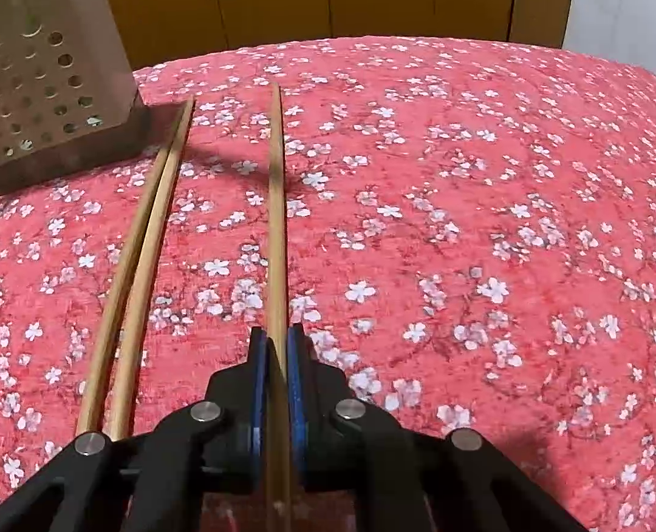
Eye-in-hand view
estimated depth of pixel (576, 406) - 11.2 centimetres
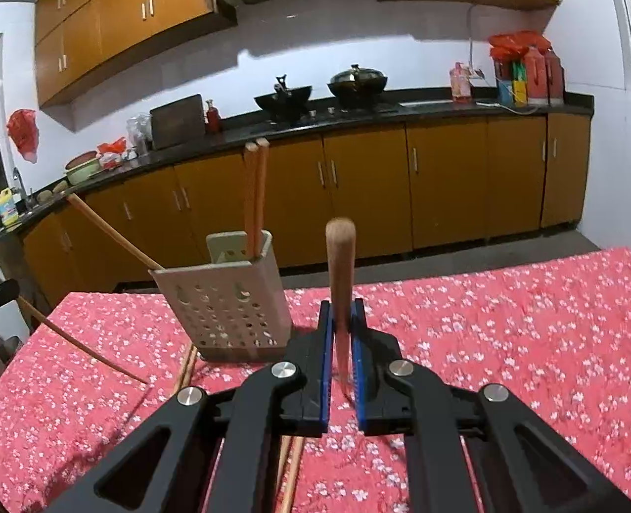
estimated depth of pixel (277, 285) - 32.2 centimetres
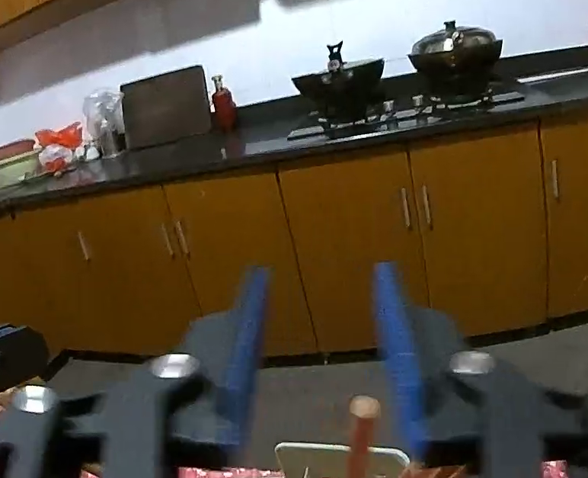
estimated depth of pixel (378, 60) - 138.7 centimetres
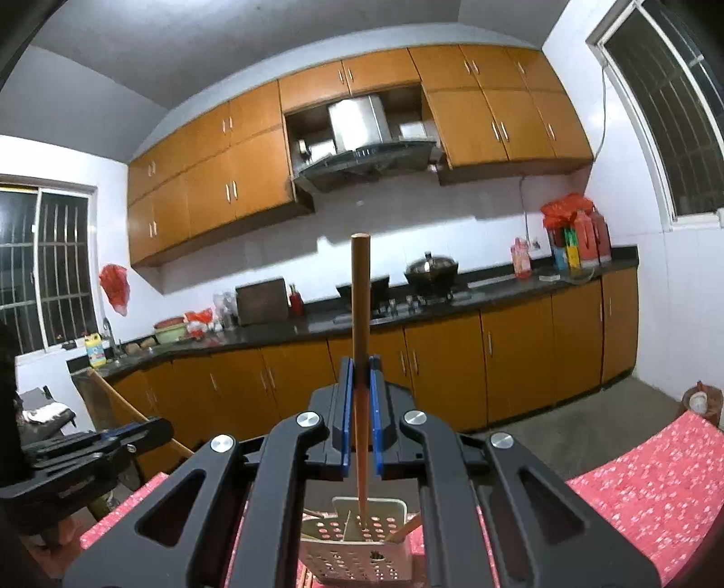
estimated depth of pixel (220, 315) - 191.7 centimetres
